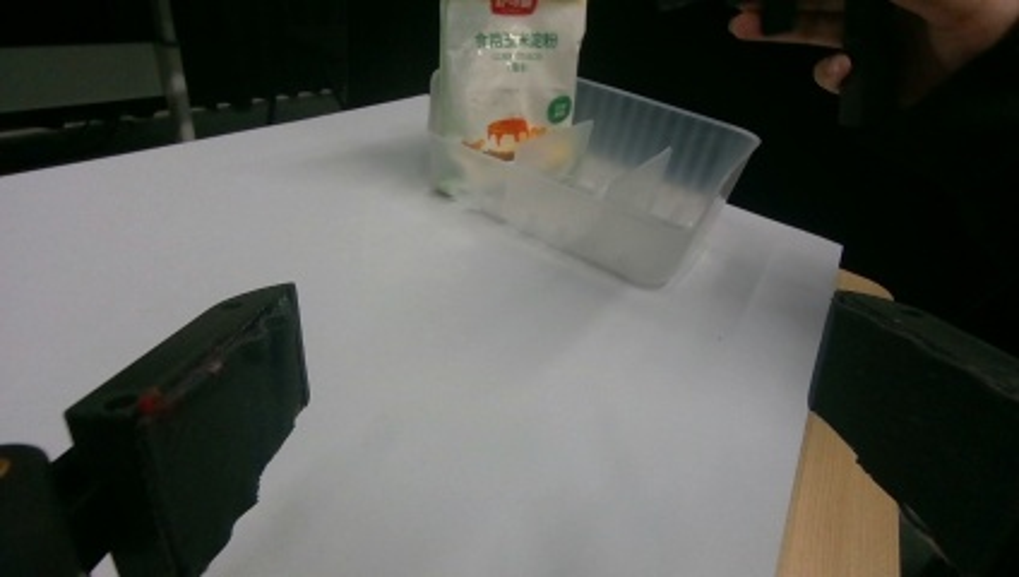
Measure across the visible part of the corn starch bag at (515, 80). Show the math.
Actual size ≈ 11.0 cm
Endpoints: (441, 80), (575, 80)
Size in the image = 575 - 441 = 134 px
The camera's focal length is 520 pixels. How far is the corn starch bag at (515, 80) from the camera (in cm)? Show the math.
Depth = focal length × actual size / size in the image = 520 × 11.0 / 134 = 42.7 cm
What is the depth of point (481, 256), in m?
0.37
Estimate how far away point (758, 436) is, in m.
0.27
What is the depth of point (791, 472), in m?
0.25
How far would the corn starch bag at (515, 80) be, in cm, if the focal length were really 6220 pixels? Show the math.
Depth = focal length × actual size / size in the image = 6220 × 11.0 / 134 = 510.6 cm
